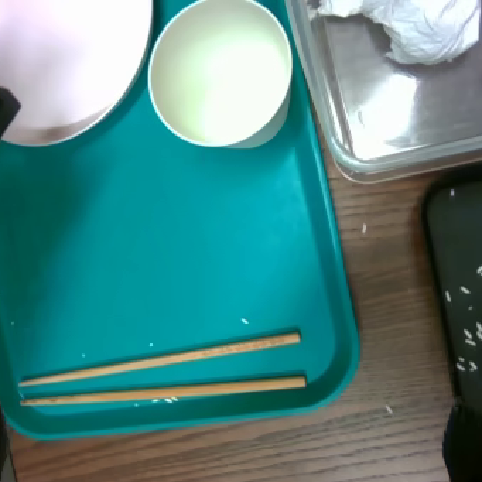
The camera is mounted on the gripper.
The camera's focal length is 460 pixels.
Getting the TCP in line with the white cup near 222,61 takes 0 cm left and 6 cm up.
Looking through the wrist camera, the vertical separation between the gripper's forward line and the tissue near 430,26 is 8 cm up.
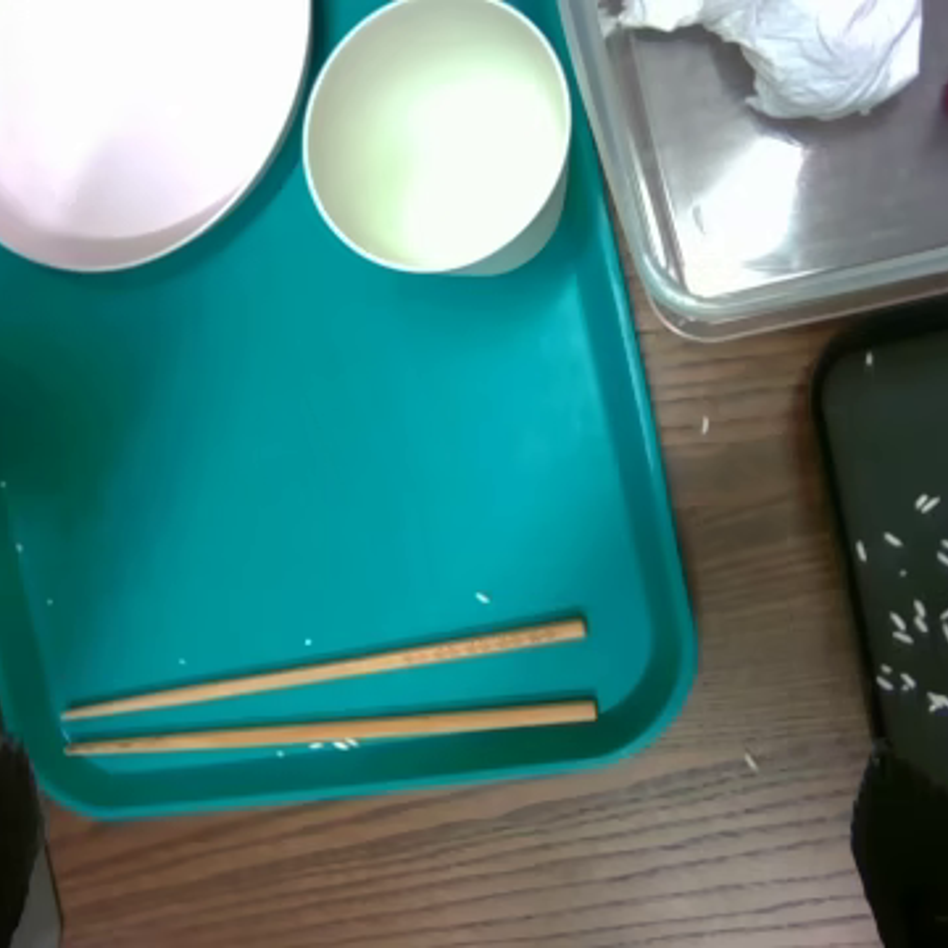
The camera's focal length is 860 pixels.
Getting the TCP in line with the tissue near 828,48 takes 11 cm right and 8 cm up.
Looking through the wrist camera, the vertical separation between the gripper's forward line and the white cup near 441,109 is 6 cm up.
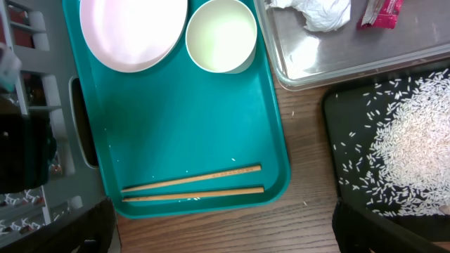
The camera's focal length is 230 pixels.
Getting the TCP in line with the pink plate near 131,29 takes 14 cm left and 6 cm up.
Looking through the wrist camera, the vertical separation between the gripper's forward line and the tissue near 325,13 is 8 cm up.
